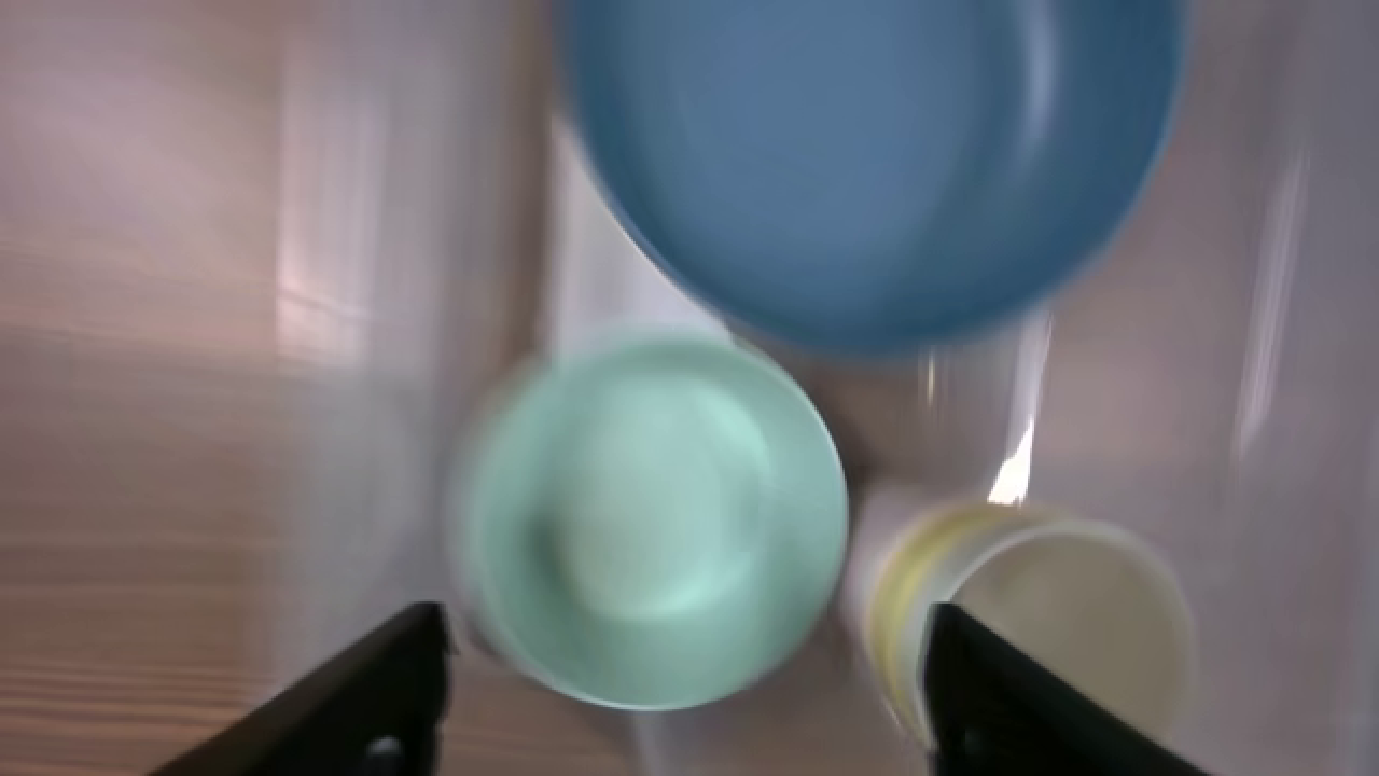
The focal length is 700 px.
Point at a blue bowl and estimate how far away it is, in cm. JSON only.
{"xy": [873, 158], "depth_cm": 27.6}
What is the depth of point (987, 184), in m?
0.27
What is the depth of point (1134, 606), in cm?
18.0
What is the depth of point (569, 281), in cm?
27.4
